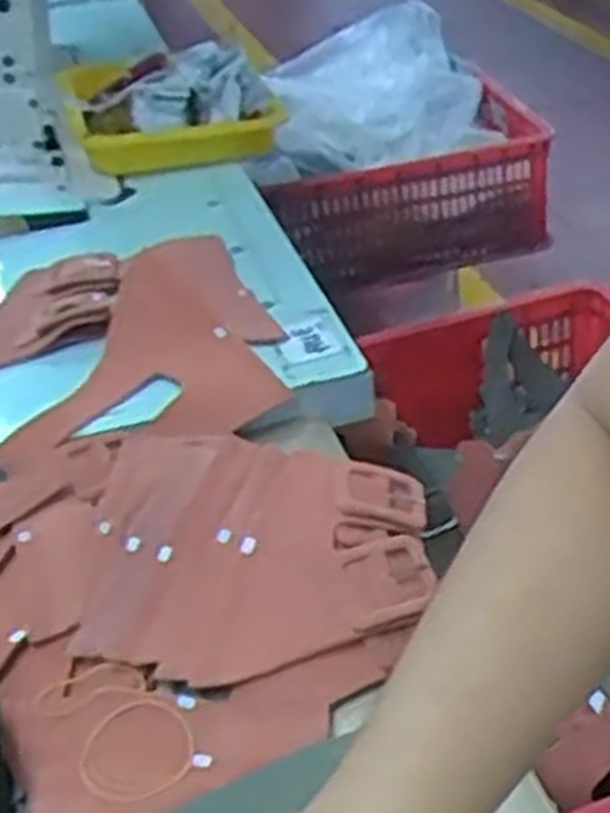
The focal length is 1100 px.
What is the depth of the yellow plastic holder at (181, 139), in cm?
109.8
